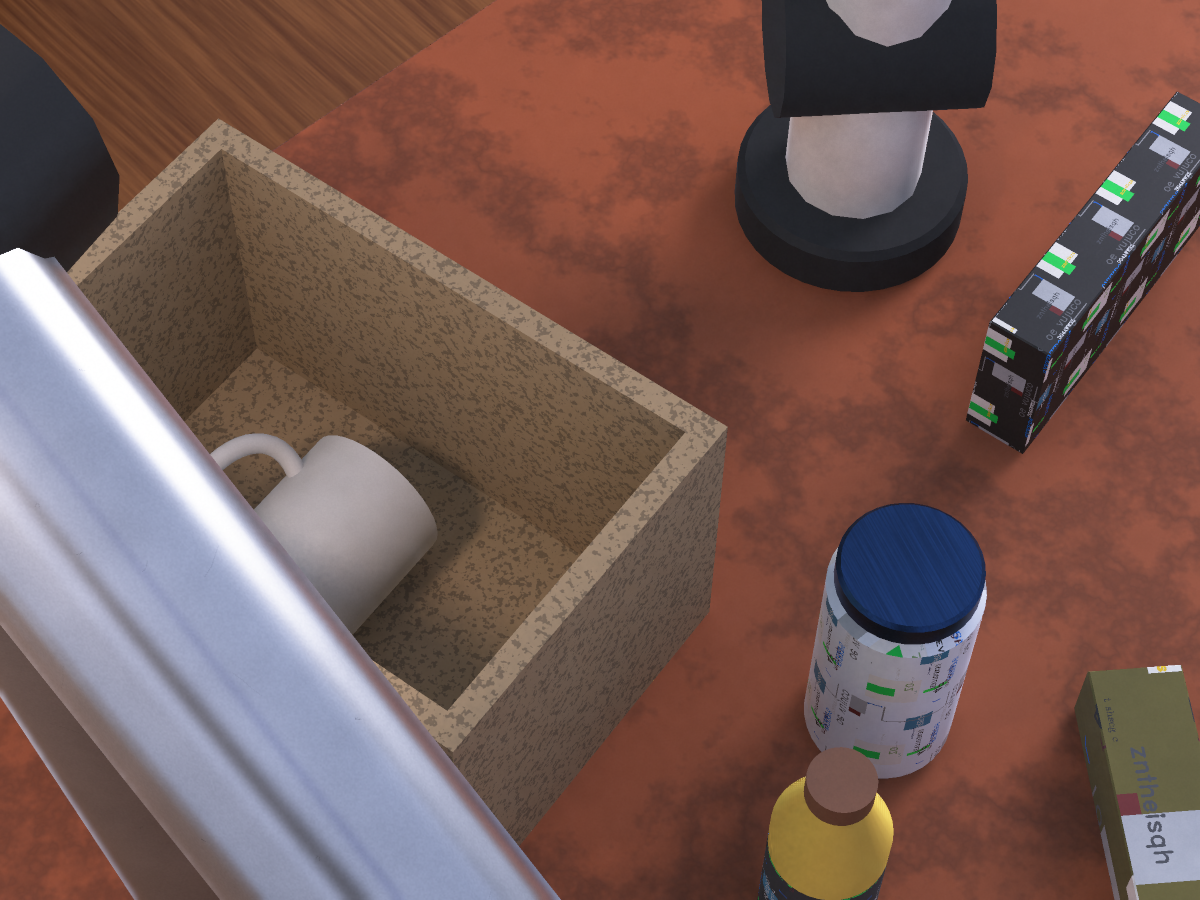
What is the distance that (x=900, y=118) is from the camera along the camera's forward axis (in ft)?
4.274

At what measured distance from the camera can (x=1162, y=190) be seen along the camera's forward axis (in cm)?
130.9

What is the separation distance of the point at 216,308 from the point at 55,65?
3.607 ft

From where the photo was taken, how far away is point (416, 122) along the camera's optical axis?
144.5 cm

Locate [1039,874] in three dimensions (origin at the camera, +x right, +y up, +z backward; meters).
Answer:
(0.209, -0.202, -1.200)

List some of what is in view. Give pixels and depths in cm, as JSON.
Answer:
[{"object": "box", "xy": [1090, 280], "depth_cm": 127.7}]

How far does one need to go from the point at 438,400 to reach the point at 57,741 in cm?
49.6

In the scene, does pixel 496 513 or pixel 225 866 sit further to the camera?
pixel 496 513

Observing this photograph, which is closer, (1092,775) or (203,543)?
(203,543)

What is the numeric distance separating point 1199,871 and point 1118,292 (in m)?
0.315

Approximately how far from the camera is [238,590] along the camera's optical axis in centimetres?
64.4

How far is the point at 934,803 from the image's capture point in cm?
121.9

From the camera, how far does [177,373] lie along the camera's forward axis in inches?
51.00

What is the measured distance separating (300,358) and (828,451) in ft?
0.925

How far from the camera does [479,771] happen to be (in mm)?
1088

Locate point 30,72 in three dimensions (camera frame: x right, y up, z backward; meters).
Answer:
(-0.145, 0.096, -0.645)

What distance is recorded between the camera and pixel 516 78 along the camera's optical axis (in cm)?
146.4

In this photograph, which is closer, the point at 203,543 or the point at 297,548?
the point at 203,543
